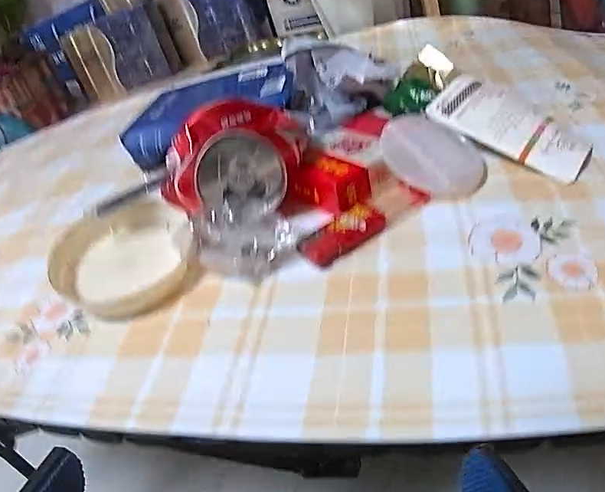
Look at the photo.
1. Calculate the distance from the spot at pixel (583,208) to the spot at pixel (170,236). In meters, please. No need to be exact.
approx. 0.25 meters
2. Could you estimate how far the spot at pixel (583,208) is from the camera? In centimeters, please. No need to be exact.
approx. 23 centimeters
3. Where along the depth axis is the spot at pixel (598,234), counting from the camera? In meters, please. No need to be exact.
approx. 0.22 meters
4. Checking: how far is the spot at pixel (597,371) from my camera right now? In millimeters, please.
approx. 156 millimeters
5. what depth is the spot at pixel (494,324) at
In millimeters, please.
approx. 187 millimeters
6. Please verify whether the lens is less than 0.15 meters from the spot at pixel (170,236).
no
